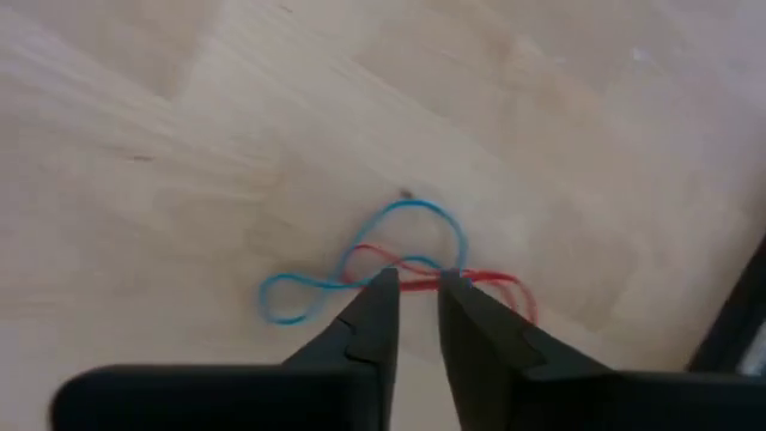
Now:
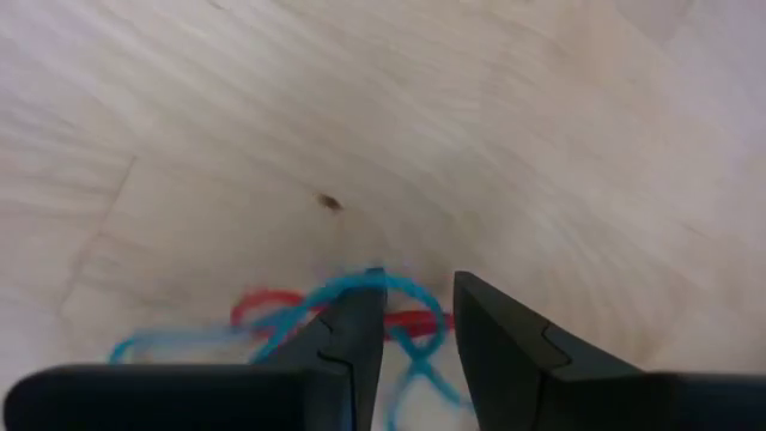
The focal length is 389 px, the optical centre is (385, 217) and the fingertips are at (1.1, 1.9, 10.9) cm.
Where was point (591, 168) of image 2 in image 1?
[563, 172]
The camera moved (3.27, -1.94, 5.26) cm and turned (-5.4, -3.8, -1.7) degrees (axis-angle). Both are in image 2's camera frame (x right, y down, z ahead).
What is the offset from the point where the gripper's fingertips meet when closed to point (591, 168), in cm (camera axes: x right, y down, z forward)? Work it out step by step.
Same point in image 1: (563, 172)
Lens distortion: small
With the camera's turn undone = (563, 172) rotated by (5.4, 3.8, 1.7) degrees = (600, 138)
Parallax in y = 138 - 168 = -30 px
Pixels from centre = 138 - 217 = -79 px
Depth = (focal length · move down - pixels from centre · move ahead) / parallax = (389 · (-1.94) - (-79) · 5.26) / (-30) = (-754.66 - (-415.54)) / (-30) = -339.12 / (-30) = 11.3 cm
Right of the camera = (x - centre x) · depth / focal length = (591 - 385) · 11.3 / 389 = 6.0 cm
Down from the camera = (y - centre y) · depth / focal length = (168 - 217) · 11.3 / 389 = -1.4 cm
Offset = (right, down, depth) - fingertips = (6.0, -1.4, 11.3) - (1.1, 1.9, 10.9) = (4.9, -3.3, 0.4) cm
Would closing now pinch that exact spot? no
